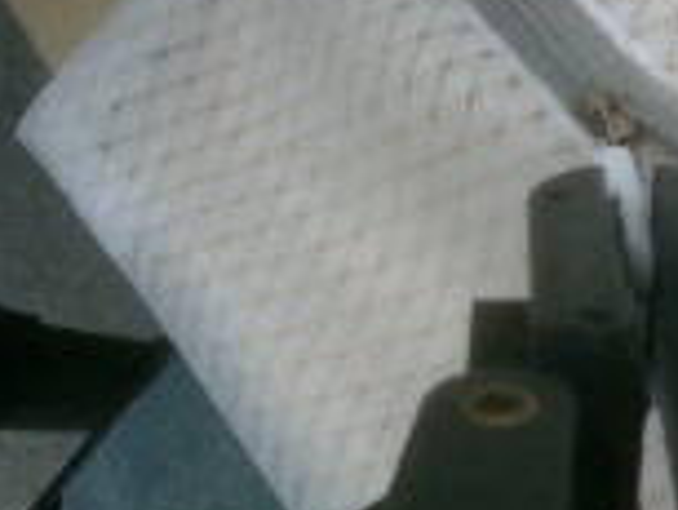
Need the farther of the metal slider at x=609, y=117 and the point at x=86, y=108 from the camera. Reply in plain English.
the point at x=86, y=108
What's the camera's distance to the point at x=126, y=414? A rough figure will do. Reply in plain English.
0.27 meters, roughly.
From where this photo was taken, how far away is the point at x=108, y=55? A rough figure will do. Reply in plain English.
It's 0.19 meters away.
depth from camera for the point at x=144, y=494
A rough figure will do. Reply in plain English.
Close to 0.25 meters.
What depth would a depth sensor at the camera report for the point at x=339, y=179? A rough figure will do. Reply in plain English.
Close to 0.17 meters.
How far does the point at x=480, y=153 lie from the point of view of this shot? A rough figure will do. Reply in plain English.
Approximately 0.16 meters.
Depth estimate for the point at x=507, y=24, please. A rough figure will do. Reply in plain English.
The camera is 0.16 meters from the point at x=507, y=24.
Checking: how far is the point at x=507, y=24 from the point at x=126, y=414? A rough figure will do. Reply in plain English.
Roughly 0.16 meters in a straight line.
